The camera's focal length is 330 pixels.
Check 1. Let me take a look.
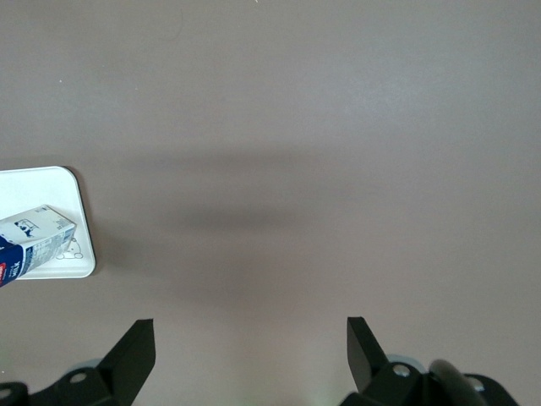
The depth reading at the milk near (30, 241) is 0.525 m.
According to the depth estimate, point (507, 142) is 0.485 m from the camera.
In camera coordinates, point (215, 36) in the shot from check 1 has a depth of 0.502 m.
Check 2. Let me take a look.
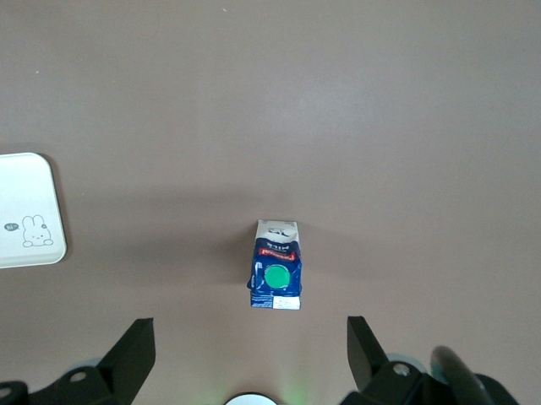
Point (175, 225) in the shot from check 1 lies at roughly 0.594 m from the camera.
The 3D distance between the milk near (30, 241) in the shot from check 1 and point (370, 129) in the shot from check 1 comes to 0.571 m.
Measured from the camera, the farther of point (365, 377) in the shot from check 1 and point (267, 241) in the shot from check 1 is point (267, 241) in the shot from check 1.
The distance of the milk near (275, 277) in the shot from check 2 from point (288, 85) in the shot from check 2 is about 0.350 m.
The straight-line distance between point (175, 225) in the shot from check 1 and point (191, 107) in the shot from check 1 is 0.212 m.
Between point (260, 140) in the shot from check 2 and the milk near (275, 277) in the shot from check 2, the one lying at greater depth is point (260, 140) in the shot from check 2.
